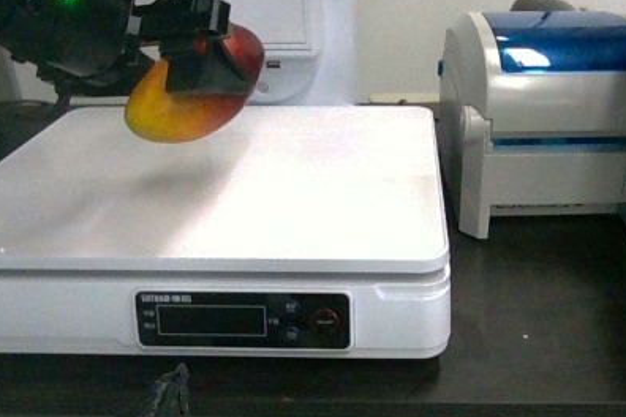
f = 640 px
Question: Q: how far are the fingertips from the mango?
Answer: 331 mm

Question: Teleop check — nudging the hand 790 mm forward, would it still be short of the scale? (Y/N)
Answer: N

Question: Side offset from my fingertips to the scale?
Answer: Left: 134 mm

